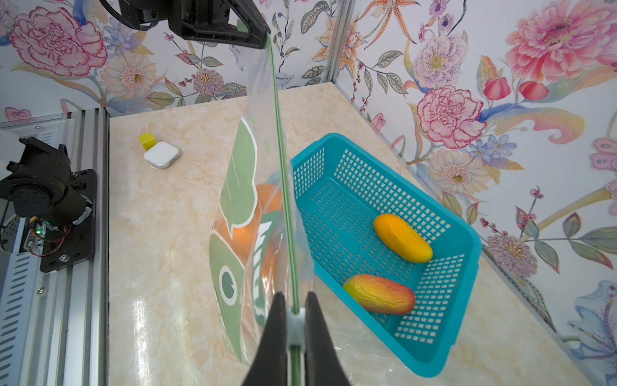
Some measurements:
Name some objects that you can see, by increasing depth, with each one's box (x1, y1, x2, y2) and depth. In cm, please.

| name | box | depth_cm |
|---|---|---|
| yellow mango | [343, 274, 416, 315] | 35.8 |
| yellow mango | [374, 214, 433, 263] | 42.9 |
| yellow cube | [139, 133, 157, 151] | 50.4 |
| teal plastic basket | [292, 133, 481, 377] | 53.2 |

